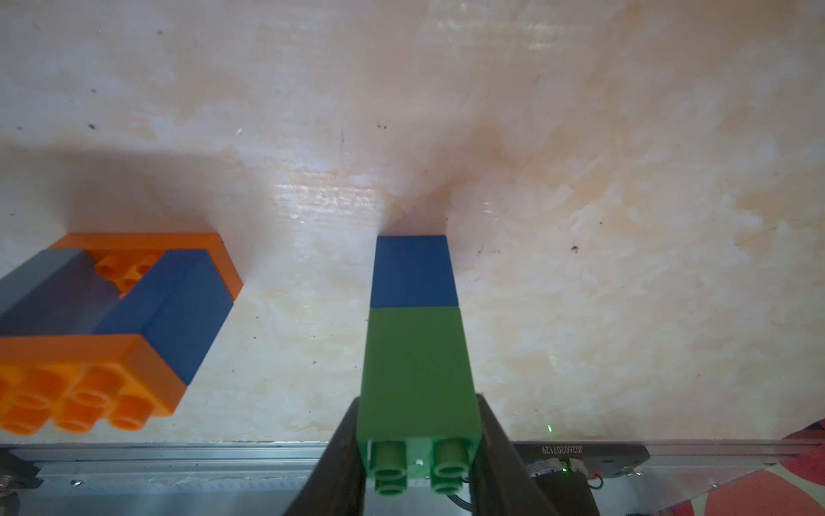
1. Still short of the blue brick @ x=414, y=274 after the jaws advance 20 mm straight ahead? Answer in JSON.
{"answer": true}
